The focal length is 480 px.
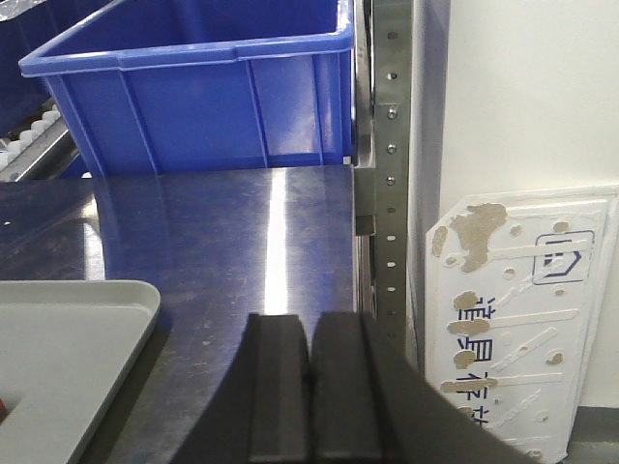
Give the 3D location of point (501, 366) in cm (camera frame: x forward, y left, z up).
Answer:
(88.2, -34.9, -27.3)

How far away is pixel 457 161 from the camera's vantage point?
725 millimetres

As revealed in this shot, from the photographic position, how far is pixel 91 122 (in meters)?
0.55

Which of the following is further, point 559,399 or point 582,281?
point 559,399

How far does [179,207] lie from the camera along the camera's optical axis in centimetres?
47.9

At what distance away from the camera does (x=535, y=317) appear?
0.83m

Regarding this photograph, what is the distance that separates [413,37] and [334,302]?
0.40 m

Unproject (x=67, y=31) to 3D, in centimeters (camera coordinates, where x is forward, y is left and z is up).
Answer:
(57.3, 28.7, 22.0)

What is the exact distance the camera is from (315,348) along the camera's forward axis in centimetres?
10.0

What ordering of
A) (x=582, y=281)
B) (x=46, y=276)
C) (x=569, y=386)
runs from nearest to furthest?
(x=46, y=276) < (x=582, y=281) < (x=569, y=386)

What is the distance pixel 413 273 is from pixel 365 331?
827 millimetres

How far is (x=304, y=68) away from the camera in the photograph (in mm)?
486

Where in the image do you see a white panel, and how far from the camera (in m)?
[522,300], 0.820 m

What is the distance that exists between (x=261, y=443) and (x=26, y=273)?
0.40 metres

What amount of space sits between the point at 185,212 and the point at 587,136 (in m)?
0.57

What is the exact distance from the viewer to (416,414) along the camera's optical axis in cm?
7.7

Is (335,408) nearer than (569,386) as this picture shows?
Yes

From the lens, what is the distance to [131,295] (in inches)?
13.33
